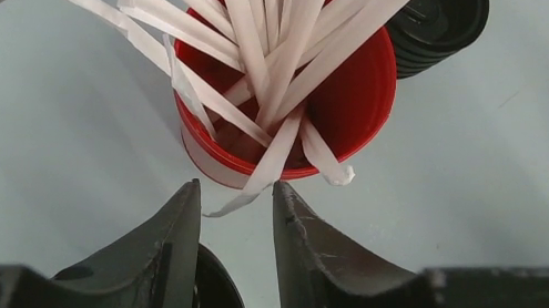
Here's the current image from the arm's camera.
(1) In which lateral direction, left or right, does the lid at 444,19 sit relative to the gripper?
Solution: right
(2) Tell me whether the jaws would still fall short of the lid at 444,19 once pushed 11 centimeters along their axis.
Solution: yes
